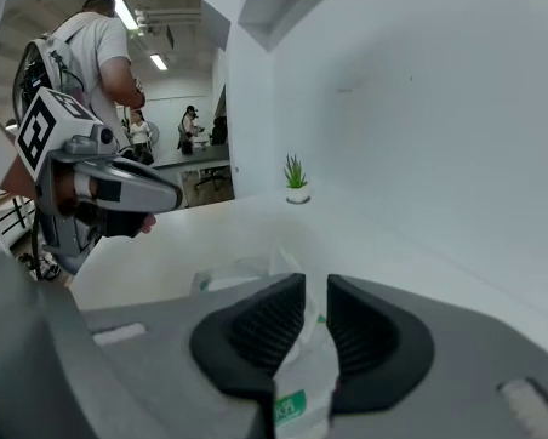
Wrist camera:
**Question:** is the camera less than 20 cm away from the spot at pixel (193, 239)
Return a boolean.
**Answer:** False

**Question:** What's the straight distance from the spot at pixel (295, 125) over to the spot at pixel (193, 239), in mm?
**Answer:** Somewhere around 510 mm.

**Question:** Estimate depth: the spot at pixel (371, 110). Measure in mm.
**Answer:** Somewhere near 283 mm.

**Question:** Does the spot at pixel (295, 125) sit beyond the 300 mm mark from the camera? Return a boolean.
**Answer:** True

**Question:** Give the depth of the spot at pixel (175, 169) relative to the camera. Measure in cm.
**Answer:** Depth: 133.4 cm.

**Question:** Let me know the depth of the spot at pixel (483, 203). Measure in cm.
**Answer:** It's 14.5 cm away.

